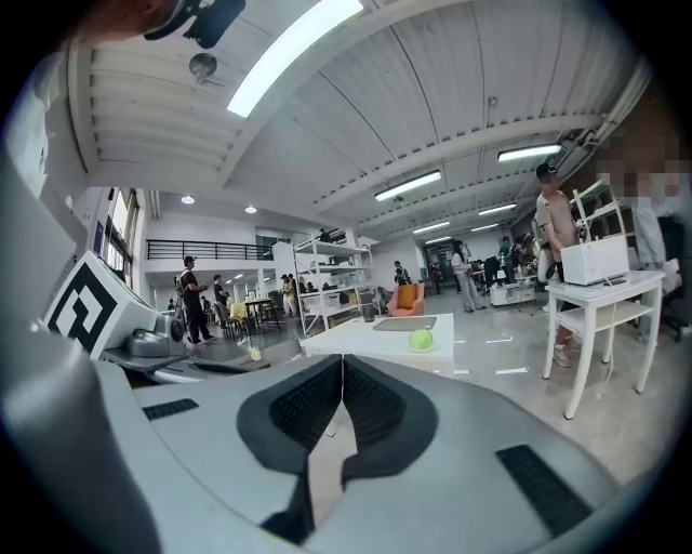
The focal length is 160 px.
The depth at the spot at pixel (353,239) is 15.0 ft.
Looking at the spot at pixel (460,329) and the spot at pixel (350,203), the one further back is the spot at pixel (350,203).
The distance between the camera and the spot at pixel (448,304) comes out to 13.6 ft.
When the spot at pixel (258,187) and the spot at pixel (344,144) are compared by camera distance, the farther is the spot at pixel (258,187).
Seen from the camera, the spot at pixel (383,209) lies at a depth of 13.8 ft.
